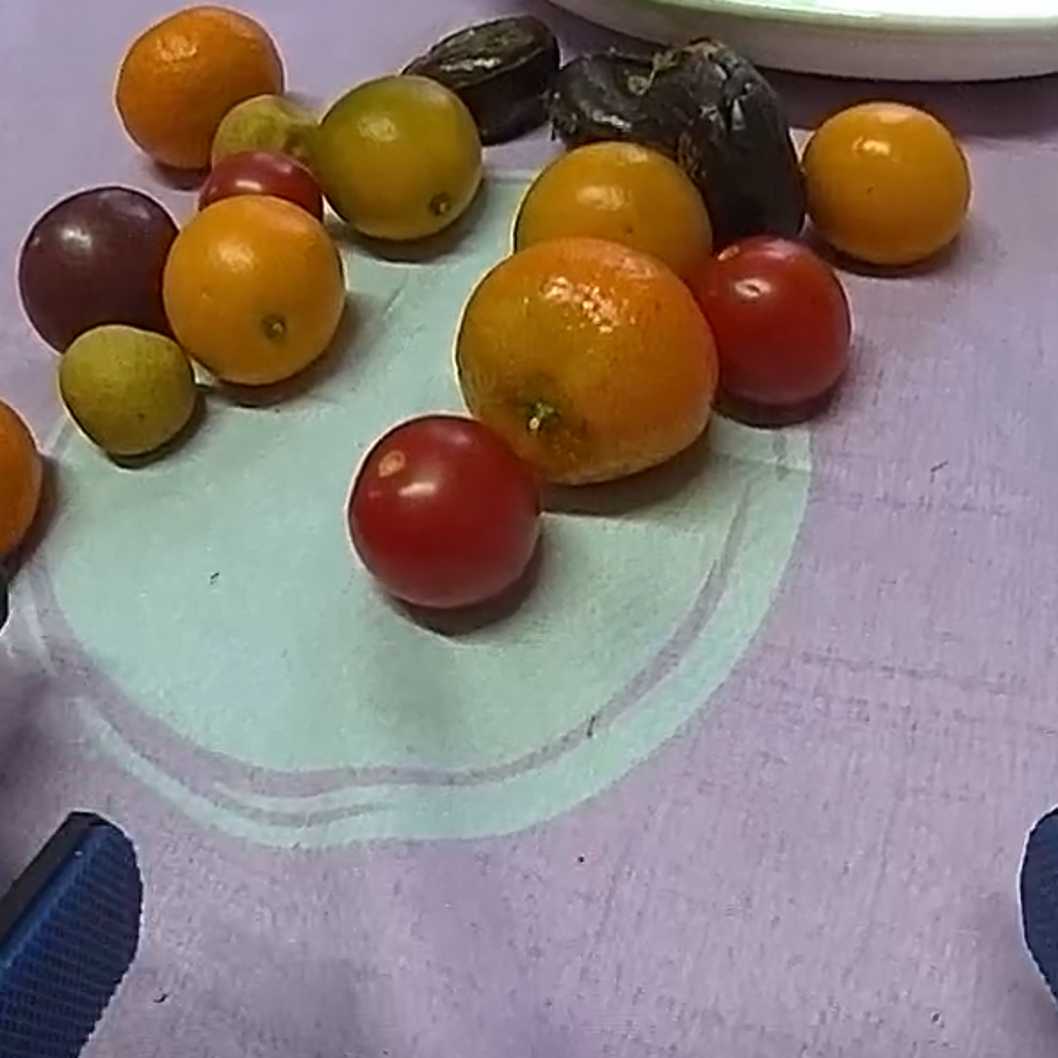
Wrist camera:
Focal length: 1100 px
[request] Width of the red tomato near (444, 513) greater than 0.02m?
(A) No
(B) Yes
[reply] B
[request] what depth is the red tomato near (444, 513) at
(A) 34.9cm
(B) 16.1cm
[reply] B
